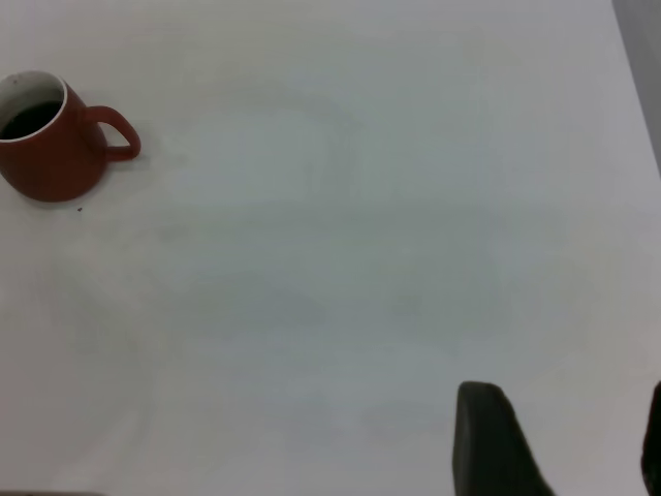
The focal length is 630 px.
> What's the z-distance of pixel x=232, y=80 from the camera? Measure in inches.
25
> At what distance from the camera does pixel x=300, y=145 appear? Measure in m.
0.60
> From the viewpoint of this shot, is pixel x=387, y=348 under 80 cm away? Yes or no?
Yes
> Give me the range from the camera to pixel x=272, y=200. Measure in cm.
57
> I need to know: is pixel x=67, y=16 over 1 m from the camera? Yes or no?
No
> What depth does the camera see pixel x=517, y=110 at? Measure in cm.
61
